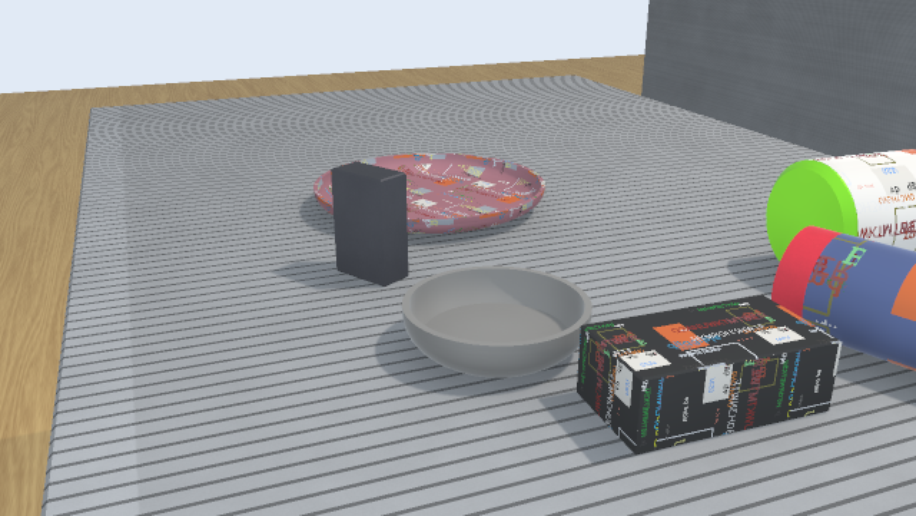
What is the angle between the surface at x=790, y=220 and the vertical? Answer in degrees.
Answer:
roughly 0 degrees
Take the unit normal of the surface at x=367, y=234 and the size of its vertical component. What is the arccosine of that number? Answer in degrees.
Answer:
roughly 90 degrees
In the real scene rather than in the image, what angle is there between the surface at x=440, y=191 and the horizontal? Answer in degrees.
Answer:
roughly 0 degrees
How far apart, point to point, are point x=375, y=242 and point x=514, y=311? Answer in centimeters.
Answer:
roughly 9 cm
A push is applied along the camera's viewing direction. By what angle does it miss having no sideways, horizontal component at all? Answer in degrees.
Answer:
roughly 68 degrees
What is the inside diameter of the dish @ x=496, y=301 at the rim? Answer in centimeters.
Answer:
roughly 8 cm
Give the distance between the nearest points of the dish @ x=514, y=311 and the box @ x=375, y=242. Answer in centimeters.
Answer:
roughly 4 cm
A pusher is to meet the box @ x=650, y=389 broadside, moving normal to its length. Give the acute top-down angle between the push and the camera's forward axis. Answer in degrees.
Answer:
roughly 20 degrees
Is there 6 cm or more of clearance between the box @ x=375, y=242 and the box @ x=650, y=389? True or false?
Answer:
true
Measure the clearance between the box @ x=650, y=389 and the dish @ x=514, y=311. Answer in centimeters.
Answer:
roughly 1 cm
